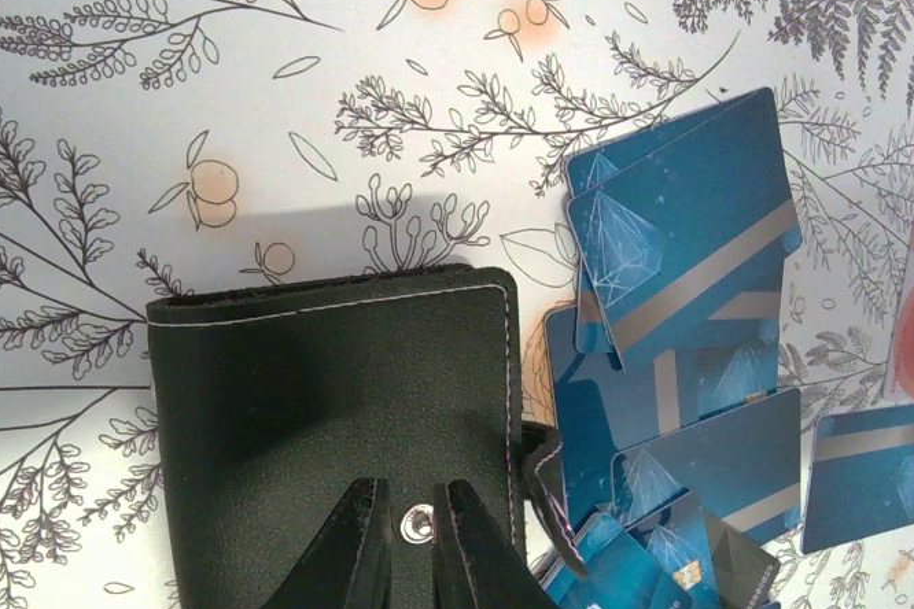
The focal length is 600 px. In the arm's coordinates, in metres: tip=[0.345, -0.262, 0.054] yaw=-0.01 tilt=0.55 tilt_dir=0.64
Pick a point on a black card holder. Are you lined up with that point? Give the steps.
Black card holder: pixel (334, 380)
Spot straight below the gripper: (359, 457)
Gap right in the picture ~ -0.005 m
Gap up in the picture ~ 0.017 m
Picture right, in the arm's axes = (cos(yaw), sin(yaw)) = (cos(-0.01), sin(-0.01)) = (1.000, -0.010)
Picture up, in the arm's axes = (-sin(yaw), cos(yaw)) = (0.010, 1.000)
Move = gap right * picture right + gap up * picture up = -0.005 * (1.000, -0.010) + 0.017 * (0.010, 1.000) = (-0.005, 0.017) m
New position = tip + move = (0.345, -0.262) + (-0.005, 0.017) = (0.340, -0.245) m
Distance to move = sqrt((-0.005)**2 + 0.017**2) = 0.018 m
Lined up (within 0.02 m)? 0.018 < 0.02, so yes
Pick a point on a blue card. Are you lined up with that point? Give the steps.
Blue card: pixel (874, 445)
Spot straight below the gripper: (359, 457)
Gap right in the picture ~ 0.223 m
Gap up in the picture ~ -0.042 m (measured in the arm's xy plane; from this camera angle, the point appears above the landing spot)
Picture right, in the arm's axes = (cos(yaw), sin(yaw)) = (cos(-0.01), sin(-0.01)) = (1.000, -0.010)
Picture up, in the arm's axes = (-sin(yaw), cos(yaw)) = (0.010, 1.000)
Move = gap right * picture right + gap up * picture up = 0.223 * (1.000, -0.010) + (-0.042) * (0.010, 1.000) = (0.223, -0.044) m
New position = tip + move = (0.345, -0.262) + (0.223, -0.044) = (0.568, -0.306) m
Distance to move = sqrt(0.223**2 + (-0.044)**2) = 0.227 m
Lined up (within 0.02 m)? 0.227 >= 0.02, so no
